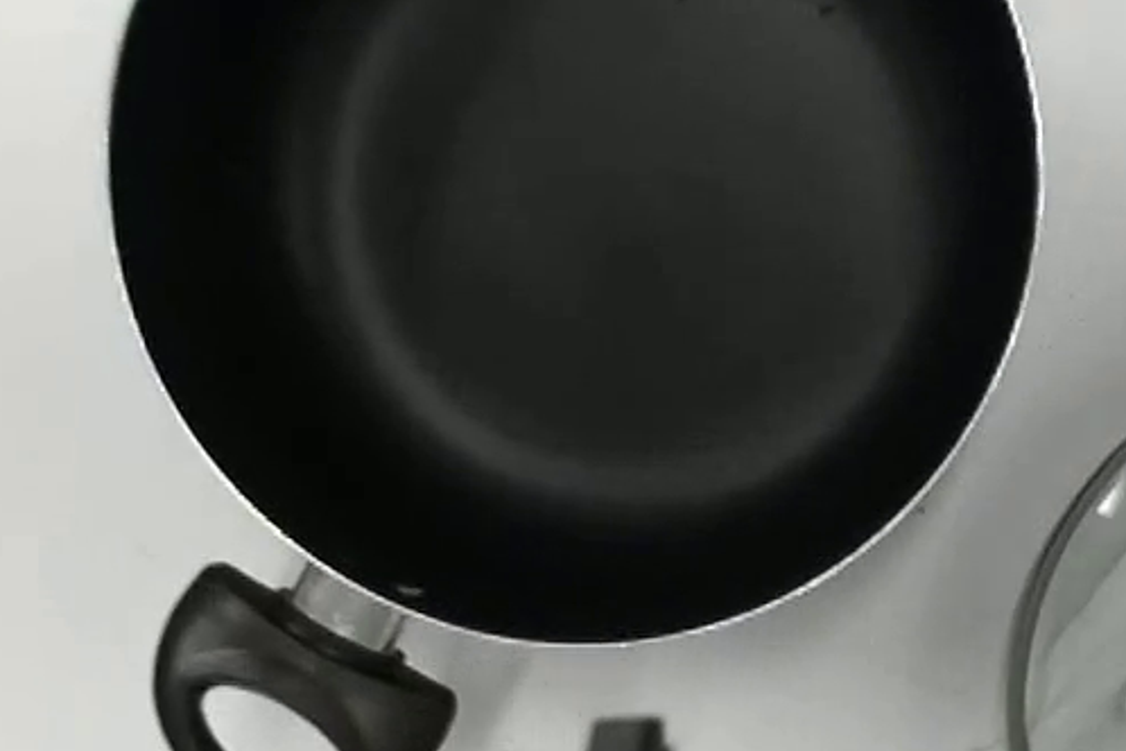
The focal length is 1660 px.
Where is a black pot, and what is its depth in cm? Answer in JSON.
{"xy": [582, 111], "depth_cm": 53.1}
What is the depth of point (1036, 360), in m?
0.542
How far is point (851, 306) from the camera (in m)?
0.535
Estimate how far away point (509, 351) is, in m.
0.549
